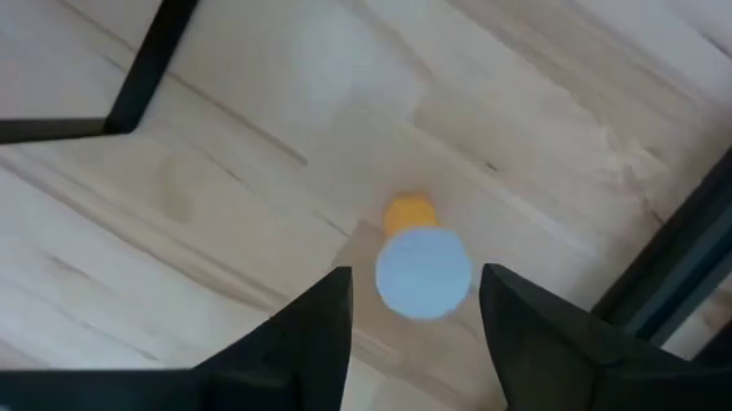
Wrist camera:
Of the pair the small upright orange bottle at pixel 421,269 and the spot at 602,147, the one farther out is the spot at 602,147.
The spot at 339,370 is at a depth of 8.8 centimeters.
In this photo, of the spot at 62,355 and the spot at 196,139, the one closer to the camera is the spot at 196,139.
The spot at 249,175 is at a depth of 17.0 centimeters.
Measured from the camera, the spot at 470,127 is 16.2 centimeters away.
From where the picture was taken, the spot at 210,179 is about 17.1 centimeters away.
